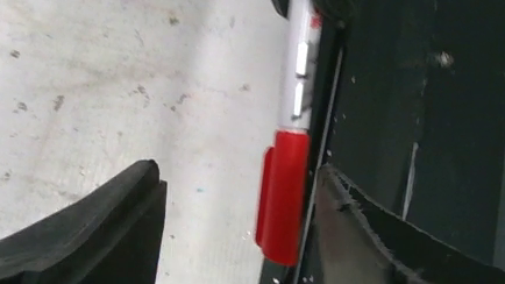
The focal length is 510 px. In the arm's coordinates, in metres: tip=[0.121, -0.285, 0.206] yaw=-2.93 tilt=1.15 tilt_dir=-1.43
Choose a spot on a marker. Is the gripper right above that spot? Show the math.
Marker: pixel (285, 161)
Where the gripper would land: (202, 214)
Offset right in the picture ≈ 0.016 m
Offset up in the picture ≈ 0.005 m
Picture right, in the arm's axes = (cos(yaw), sin(yaw)) = (cos(-2.93), sin(-2.93)) = (-0.978, -0.210)
Picture up, in the arm's axes = (-sin(yaw), cos(yaw)) = (0.210, -0.978)
Move = offset right · picture right + offset up · picture up = 0.016 · (-0.978, -0.210) + 0.005 · (0.210, -0.978) = (-0.015, -0.008) m
Target = tip + move = (0.121, -0.285) + (-0.015, -0.008) = (0.106, -0.293) m
Length of the move = √((-0.015)² + (-0.008)²) = 0.017 m
Lined up (within 0.02 m)? 0.017 < 0.02, so yes
